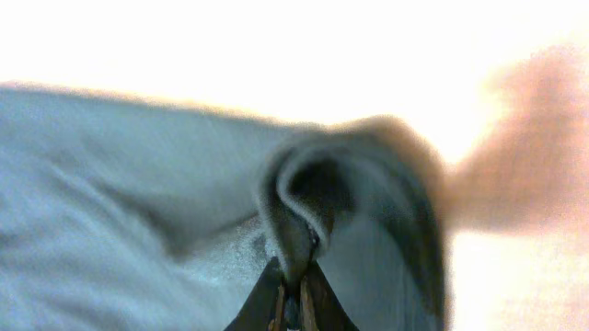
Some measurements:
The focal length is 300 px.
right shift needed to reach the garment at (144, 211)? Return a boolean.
False

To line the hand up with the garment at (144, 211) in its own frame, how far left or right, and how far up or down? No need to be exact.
Left 9 centimetres, then down 3 centimetres.

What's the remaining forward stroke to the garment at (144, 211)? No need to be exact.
8 centimetres.

